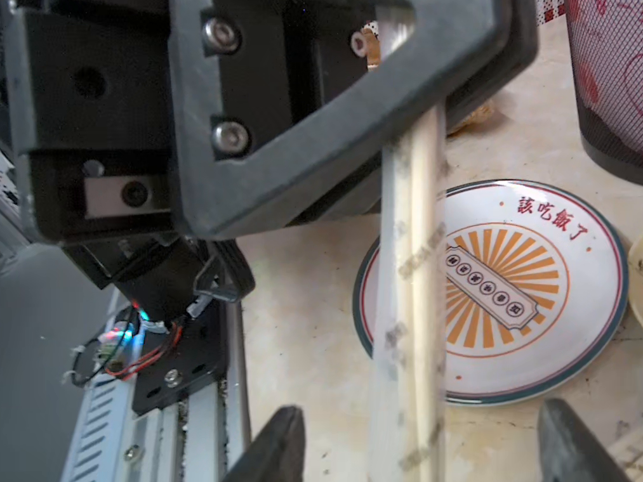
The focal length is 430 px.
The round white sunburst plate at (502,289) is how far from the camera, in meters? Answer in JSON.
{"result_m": 0.303}
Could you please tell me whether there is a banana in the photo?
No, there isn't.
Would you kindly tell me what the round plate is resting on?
The round plate is resting on a pale tabletop.
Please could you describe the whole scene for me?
A black robotic gripper holds a long, pale item in a clear wrapper in front of the camera. Behind it, a white plate with an orange sunburst design and red Chinese characters sits on a light-coloured table, with a dark mesh container at the upper right. On the left are metal rails, some wires and small glowing lights.
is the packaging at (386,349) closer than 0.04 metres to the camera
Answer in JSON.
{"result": false}
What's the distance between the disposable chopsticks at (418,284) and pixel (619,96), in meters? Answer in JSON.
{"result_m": 0.325}
